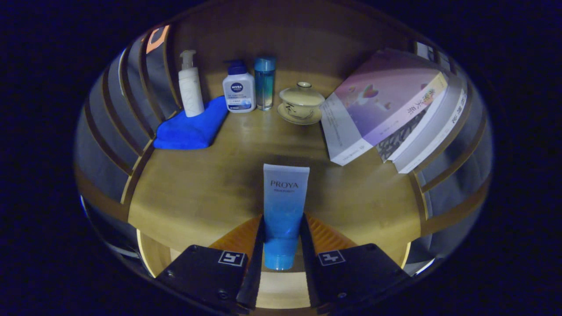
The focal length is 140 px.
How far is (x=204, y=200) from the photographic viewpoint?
14.6 cm

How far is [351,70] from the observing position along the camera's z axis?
0.200m

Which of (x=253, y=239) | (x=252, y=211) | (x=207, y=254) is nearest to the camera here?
(x=207, y=254)

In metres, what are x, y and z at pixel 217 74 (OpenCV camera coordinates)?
(-0.142, -0.204, 0.217)

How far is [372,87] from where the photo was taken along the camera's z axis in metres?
0.141

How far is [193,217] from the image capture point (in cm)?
13.0

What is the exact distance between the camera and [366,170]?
0.193 meters

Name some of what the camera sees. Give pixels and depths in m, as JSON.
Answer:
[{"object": "blue cloth", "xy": [193, 127], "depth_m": 0.197}, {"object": "countertop", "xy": [198, 193], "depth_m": 0.150}, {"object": "saucer", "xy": [301, 121], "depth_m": 0.238}, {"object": "blue tube", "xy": [284, 210], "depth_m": 0.117}]

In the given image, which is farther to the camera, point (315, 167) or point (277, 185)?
point (315, 167)

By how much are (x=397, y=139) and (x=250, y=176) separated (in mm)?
242

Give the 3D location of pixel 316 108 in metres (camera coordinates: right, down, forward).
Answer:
(0.054, -0.102, 0.227)

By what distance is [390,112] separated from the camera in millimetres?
112

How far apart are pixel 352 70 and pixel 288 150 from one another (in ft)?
0.749

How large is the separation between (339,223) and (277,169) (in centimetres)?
10.9

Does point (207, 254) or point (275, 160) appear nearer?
point (207, 254)

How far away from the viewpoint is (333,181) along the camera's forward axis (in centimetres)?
17.9

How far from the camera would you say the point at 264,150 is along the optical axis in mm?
202

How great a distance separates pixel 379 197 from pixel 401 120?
12.6 centimetres
